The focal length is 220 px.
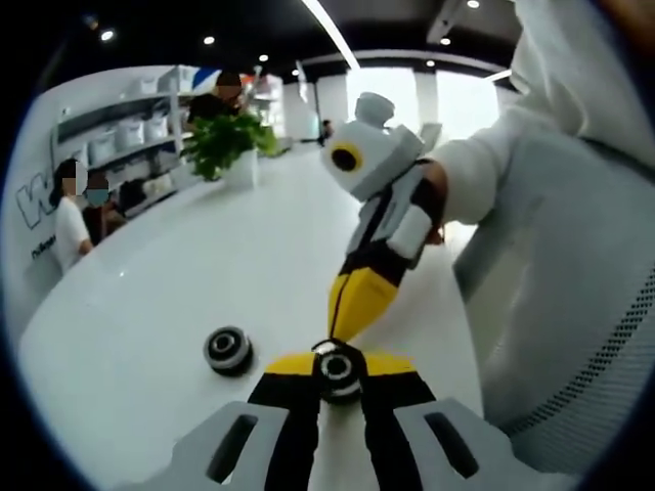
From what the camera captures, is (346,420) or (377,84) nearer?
(346,420)

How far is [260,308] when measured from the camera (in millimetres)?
205

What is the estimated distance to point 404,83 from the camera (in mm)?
3703

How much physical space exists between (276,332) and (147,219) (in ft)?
2.729

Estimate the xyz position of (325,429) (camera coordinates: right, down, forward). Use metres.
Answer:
(-0.005, 0.114, 0.104)

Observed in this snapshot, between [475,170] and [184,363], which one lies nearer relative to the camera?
[184,363]

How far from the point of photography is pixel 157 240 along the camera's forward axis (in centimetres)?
40.2

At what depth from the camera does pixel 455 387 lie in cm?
11.5

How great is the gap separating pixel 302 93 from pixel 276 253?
1.931 meters

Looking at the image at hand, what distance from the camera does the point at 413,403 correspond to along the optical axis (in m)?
0.057

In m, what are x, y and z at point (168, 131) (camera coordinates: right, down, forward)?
(-1.761, -1.266, 1.541)

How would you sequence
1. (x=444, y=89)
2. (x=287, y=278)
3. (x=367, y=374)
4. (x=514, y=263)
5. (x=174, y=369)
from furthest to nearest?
(x=444, y=89) → (x=287, y=278) → (x=514, y=263) → (x=174, y=369) → (x=367, y=374)

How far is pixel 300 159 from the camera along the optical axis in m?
1.241

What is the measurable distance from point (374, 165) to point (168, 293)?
298mm

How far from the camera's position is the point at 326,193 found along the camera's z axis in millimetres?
517

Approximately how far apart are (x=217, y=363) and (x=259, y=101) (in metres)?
4.223

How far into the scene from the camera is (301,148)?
1.881 m

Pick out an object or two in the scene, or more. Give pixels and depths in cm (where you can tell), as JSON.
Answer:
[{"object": "wheel", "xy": [338, 371], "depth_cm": 12.9}, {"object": "ring", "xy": [338, 396]}]
